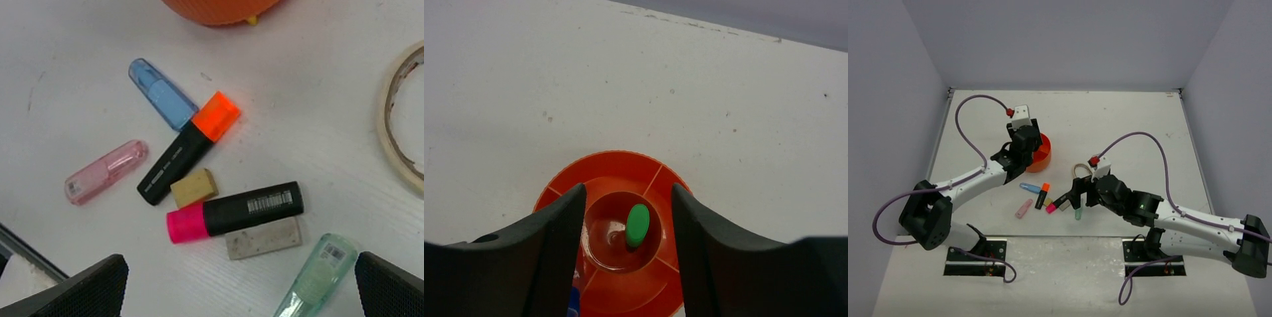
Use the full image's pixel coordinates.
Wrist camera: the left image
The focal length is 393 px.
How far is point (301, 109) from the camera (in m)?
0.294
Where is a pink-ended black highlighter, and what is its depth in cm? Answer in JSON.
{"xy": [236, 212], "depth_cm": 28.6}
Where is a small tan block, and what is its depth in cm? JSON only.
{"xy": [192, 187], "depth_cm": 30.4}
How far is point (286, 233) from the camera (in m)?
0.277
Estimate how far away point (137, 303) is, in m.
0.319
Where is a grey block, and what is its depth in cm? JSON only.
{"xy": [264, 237], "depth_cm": 28.2}
